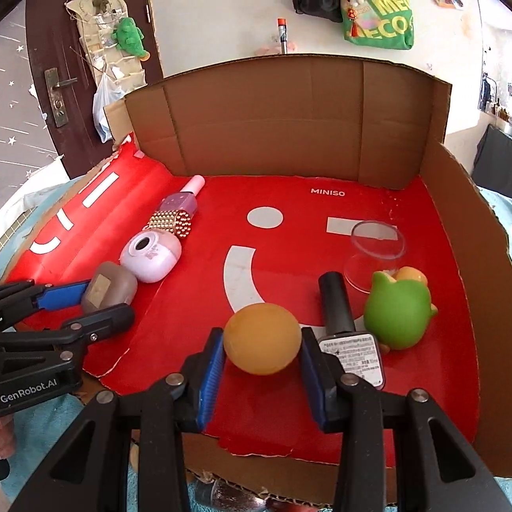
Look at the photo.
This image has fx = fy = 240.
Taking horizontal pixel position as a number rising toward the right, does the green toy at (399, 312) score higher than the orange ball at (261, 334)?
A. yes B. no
A.
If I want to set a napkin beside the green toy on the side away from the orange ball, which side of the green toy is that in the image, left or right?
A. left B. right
B.
